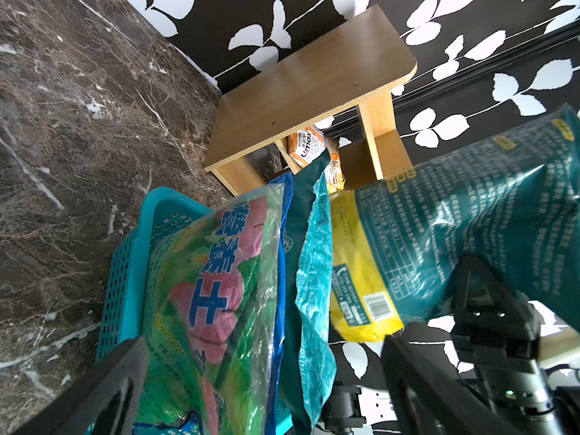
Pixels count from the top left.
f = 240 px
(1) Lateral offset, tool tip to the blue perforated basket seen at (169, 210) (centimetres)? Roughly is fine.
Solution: The side-to-side move that centers the gripper on the blue perforated basket seen at (169, 210) is 10 cm left.
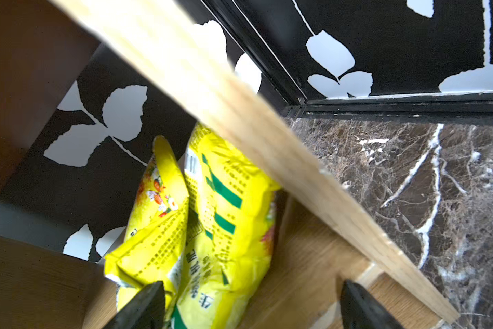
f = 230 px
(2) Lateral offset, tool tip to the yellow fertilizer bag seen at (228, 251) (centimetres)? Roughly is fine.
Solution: The side-to-side move that centers the gripper on the yellow fertilizer bag seen at (228, 251) is 1 cm left.
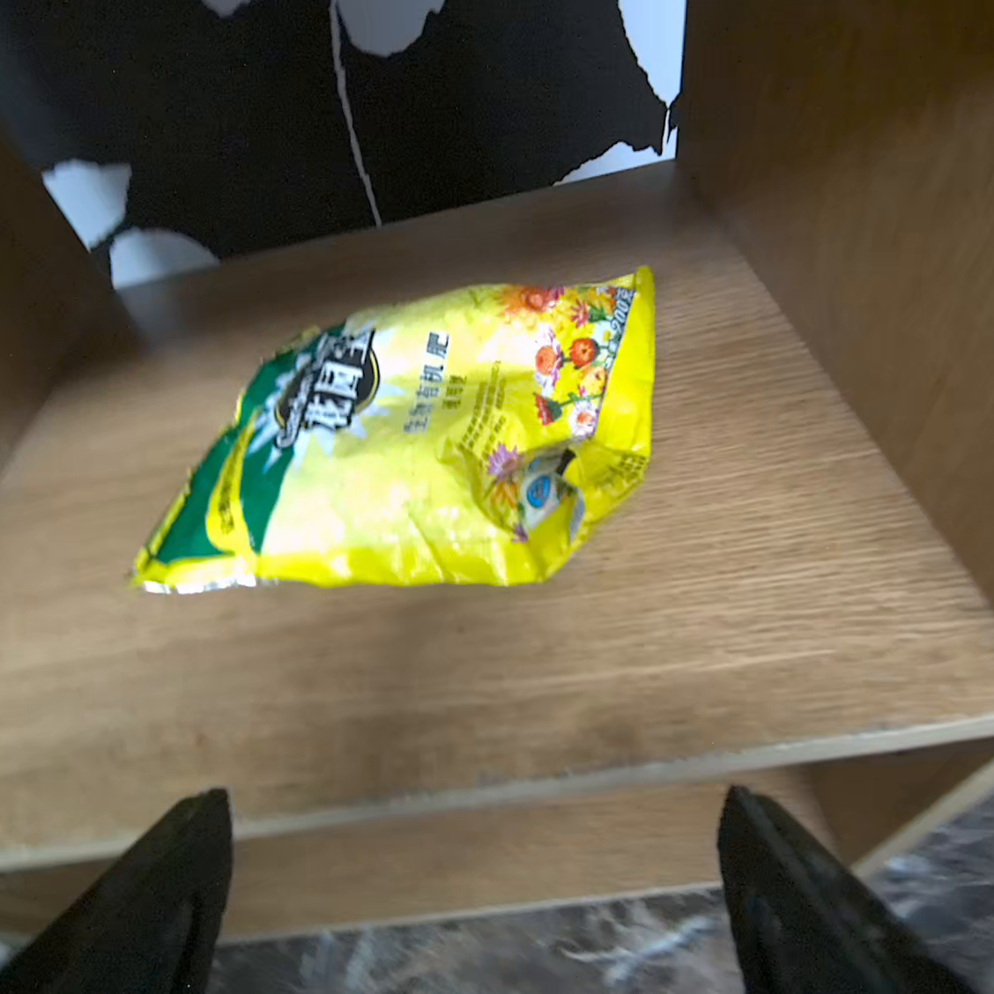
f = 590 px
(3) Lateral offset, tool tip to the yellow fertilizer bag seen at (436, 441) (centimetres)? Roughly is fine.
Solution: The side-to-side move that centers the gripper on the yellow fertilizer bag seen at (436, 441) is 1 cm left.
